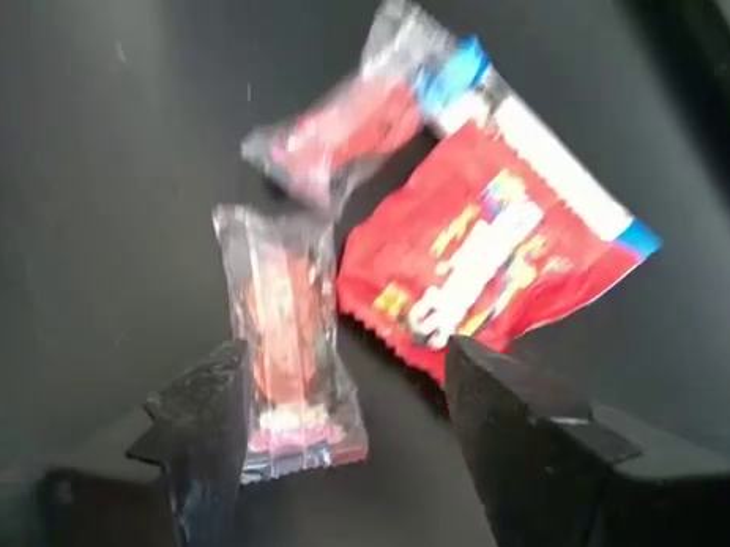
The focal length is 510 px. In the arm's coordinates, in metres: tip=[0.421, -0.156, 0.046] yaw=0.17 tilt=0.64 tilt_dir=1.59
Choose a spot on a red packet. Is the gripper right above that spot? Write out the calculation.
Red packet: pixel (486, 284)
Spot straight below the gripper: (313, 384)
Error right in the picture: about 0.049 m
Error up in the picture: about 0.028 m
Picture right, in the arm's axes = (cos(yaw), sin(yaw)) = (cos(0.17), sin(0.17)) = (0.986, 0.169)
Picture up, in the arm's axes = (-sin(yaw), cos(yaw)) = (-0.169, 0.986)
Move = error right * picture right + error up * picture up = 0.049 * (0.986, 0.169) + 0.028 * (-0.169, 0.986) = (0.044, 0.036) m
New position = tip + move = (0.421, -0.156) + (0.044, 0.036) = (0.465, -0.120) m
Distance to move = sqrt(0.044^2 + 0.036^2) = 0.057 m
Lined up (within 0.02 m)? 0.057 >= 0.02, so no
